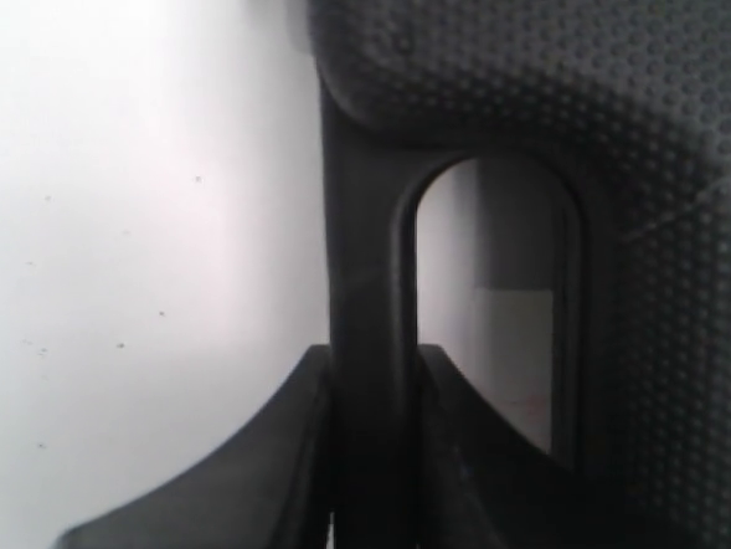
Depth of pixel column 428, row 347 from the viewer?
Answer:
11.7 centimeters
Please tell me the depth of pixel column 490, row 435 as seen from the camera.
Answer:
8.4 centimeters
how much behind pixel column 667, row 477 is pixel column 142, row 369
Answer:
6.9 centimeters
